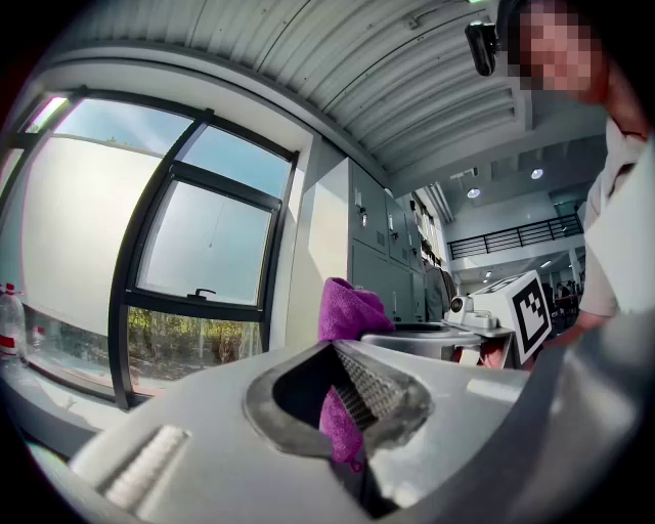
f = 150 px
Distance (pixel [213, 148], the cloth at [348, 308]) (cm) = 156.9
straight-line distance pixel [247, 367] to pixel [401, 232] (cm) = 105.8
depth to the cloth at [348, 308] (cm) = 12.6
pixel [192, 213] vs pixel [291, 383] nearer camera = pixel [291, 383]
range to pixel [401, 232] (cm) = 95.4
